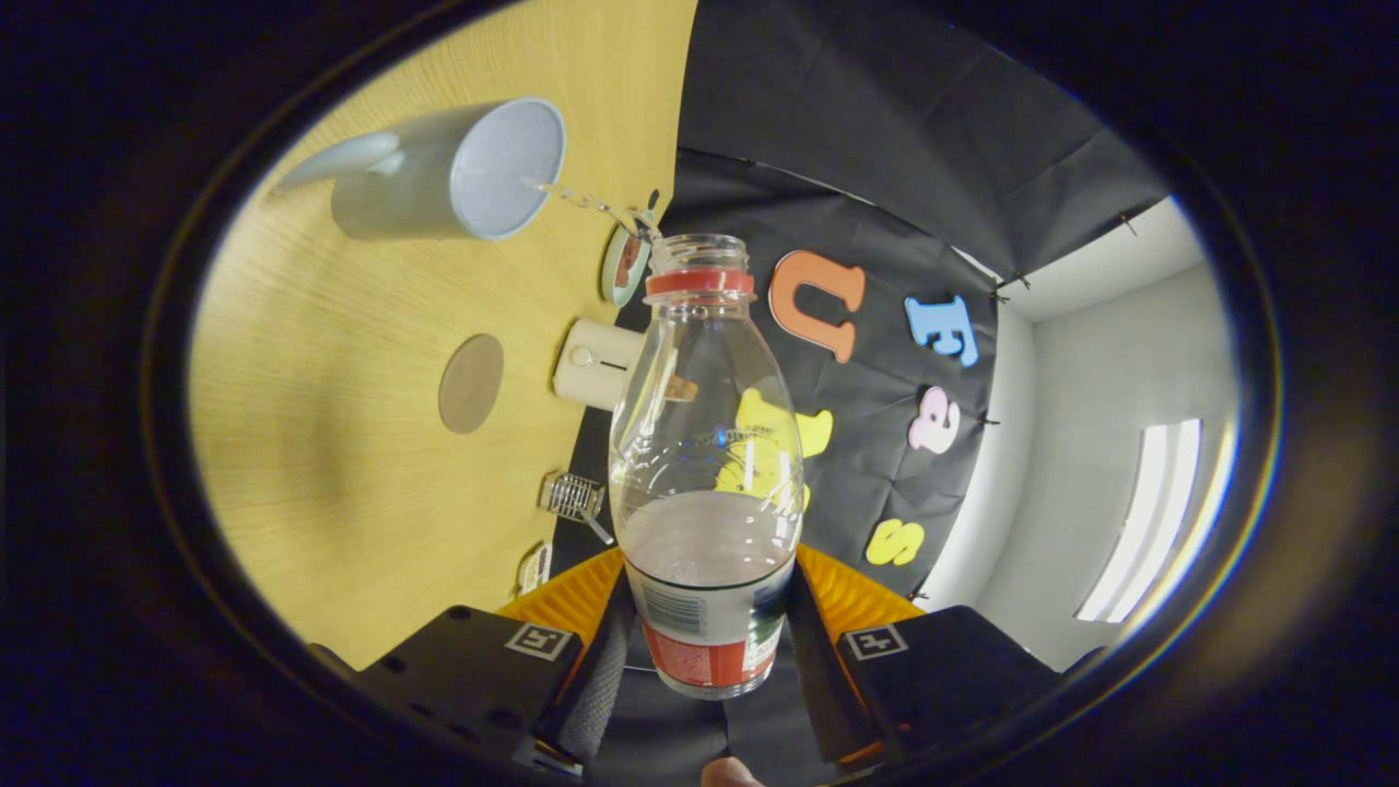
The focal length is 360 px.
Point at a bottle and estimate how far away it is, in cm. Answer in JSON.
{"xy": [702, 446], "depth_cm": 9.1}
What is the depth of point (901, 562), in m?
1.08
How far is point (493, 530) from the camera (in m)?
0.36
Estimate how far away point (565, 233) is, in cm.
31.6
